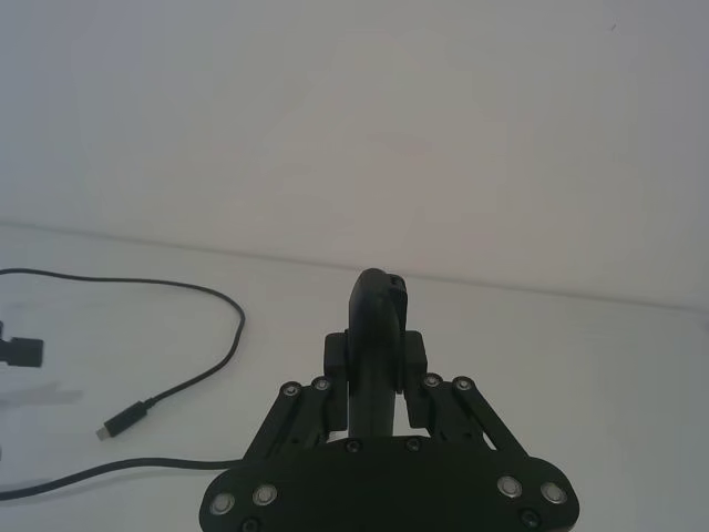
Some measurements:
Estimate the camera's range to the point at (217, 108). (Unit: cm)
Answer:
approx. 54.5 cm
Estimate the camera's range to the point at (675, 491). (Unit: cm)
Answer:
approx. 29.2 cm
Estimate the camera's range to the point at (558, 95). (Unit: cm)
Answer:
approx. 45.1 cm
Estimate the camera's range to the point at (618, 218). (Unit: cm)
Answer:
approx. 49.2 cm
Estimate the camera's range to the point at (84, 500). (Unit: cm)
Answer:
approx. 27.2 cm
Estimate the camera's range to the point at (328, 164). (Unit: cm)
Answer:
approx. 54.3 cm
